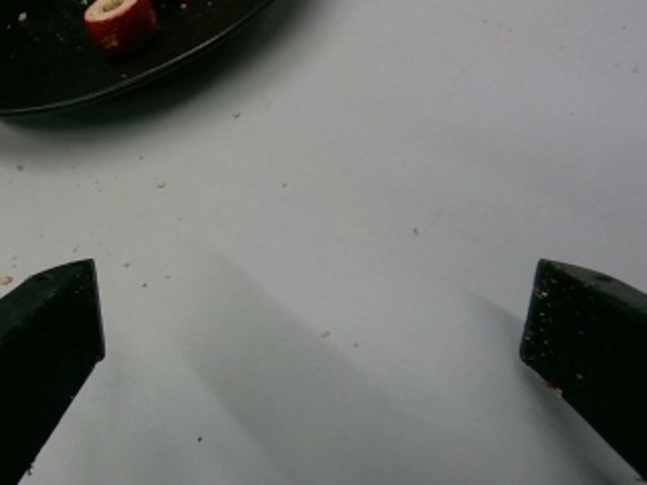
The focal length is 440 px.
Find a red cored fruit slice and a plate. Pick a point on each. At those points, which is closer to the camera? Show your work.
Red cored fruit slice: at (120, 21), depth ≈ 17.4 cm
Plate: at (11, 61), depth ≈ 20.7 cm
Compare the depths: 17.4 < 20.7
Closer to the camera: red cored fruit slice
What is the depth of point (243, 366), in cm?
11.3
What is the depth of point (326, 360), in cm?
10.9
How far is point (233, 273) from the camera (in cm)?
13.0
